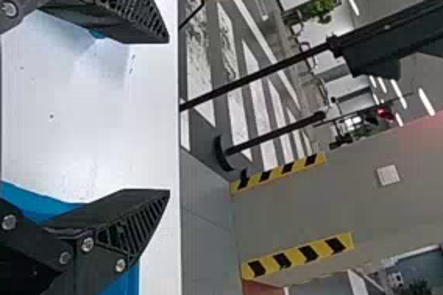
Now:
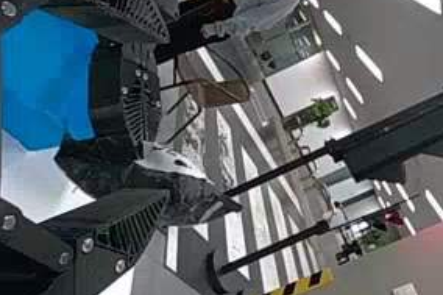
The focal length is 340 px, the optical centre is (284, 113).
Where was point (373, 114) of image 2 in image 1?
[376, 11]
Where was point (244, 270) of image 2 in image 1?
[246, 153]
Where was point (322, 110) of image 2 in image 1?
[324, 4]
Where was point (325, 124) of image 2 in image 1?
[326, 19]
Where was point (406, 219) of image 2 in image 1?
[397, 115]
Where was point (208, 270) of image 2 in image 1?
[216, 151]
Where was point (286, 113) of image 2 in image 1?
[286, 6]
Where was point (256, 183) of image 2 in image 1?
[257, 77]
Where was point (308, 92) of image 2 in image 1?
out of view
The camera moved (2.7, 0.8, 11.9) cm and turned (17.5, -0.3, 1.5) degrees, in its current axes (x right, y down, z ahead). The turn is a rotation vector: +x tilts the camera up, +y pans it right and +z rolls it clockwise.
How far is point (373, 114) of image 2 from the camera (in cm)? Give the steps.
In image 1: (376, 11)
Lens distortion: small
Without the rotation = (376, 11) rotated by (-17.5, 0.3, -1.5) degrees = (373, 115)
Parallax in y = 115 − 114 = 1 px, too small to triangulate
Estimated depth ≈ 715.1 cm
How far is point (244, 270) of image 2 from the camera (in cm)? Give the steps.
In image 1: (246, 153)
Lens distortion: small
Without the rotation = (246, 153) rotated by (-17.5, 0.3, -1.5) degrees = (247, 267)
Parallax in x = 247 − 244 = 3 px, too small to triangulate
Estimated depth ≈ 301.5 cm
